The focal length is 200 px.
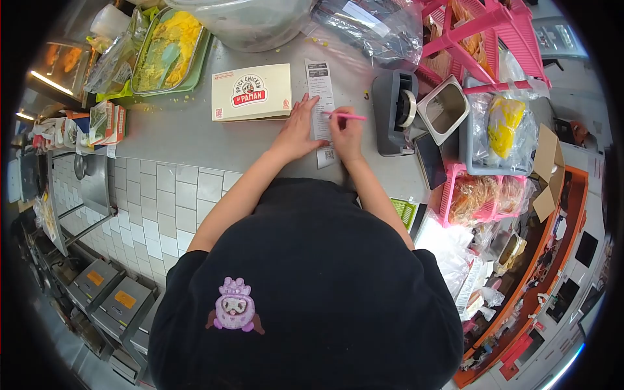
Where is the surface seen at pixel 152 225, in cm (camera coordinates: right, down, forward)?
(-128.9, 24.3, 119.4)

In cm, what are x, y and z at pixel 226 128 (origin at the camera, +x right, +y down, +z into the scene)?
(-21.0, -16.1, 43.0)

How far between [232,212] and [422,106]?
1.438 feet

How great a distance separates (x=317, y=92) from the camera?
422 mm

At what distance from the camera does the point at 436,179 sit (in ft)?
1.702

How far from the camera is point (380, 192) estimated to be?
40.8cm

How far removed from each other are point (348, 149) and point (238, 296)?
1.130ft

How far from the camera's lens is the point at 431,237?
20.69 inches

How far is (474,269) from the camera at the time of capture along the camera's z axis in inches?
19.60

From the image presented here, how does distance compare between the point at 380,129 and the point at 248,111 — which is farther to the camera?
the point at 380,129

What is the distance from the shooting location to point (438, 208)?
549mm

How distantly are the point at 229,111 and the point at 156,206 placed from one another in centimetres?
133.2

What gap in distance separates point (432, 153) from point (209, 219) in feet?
1.900

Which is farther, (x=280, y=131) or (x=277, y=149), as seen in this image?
(x=280, y=131)

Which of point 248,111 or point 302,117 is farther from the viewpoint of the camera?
point 302,117

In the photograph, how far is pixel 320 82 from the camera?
415mm

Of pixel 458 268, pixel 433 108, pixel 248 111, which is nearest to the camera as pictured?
pixel 248 111

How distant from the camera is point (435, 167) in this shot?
511 millimetres

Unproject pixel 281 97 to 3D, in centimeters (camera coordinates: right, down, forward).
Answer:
(-6.4, -19.3, 35.9)

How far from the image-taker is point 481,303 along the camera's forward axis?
1.644ft

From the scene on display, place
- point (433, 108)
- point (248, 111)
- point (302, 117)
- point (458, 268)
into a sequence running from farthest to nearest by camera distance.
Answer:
point (458, 268) > point (433, 108) > point (302, 117) > point (248, 111)

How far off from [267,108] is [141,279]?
6.798 ft

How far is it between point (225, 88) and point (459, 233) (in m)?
0.808
